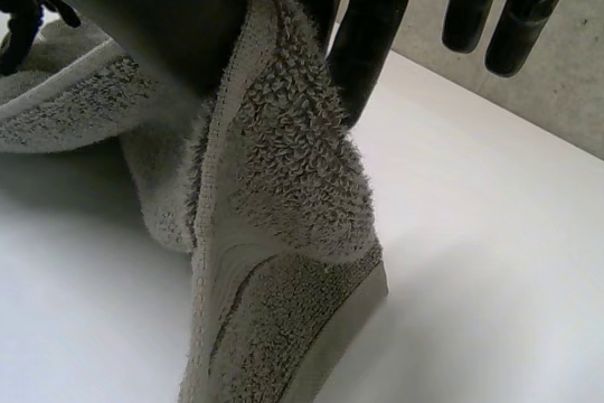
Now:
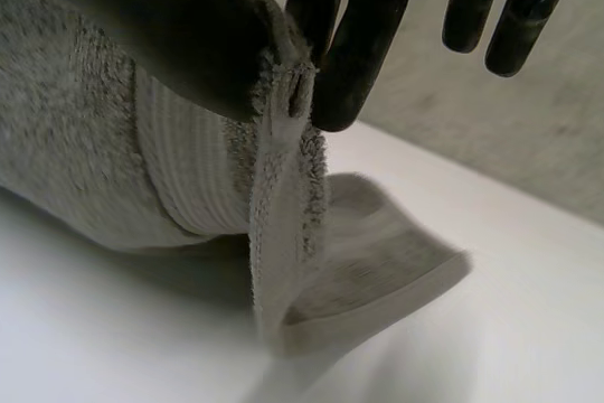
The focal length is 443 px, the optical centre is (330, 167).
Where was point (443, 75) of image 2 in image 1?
out of view
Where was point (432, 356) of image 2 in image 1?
out of view
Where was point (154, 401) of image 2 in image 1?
out of view
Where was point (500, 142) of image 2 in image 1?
out of view
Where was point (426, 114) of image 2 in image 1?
out of view
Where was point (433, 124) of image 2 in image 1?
out of view
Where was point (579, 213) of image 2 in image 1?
out of view
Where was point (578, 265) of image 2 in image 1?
out of view
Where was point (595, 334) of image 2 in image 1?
out of view
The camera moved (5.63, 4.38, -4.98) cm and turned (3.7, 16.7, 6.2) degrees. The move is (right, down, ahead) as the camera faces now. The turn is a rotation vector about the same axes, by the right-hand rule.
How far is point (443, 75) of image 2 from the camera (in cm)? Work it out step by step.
Match in image 1: out of view, so can't triangulate
Depth by eye ≈ 68.7 cm
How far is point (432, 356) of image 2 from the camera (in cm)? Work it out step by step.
Match in image 1: out of view, so can't triangulate
Depth by eye ≈ 37.2 cm
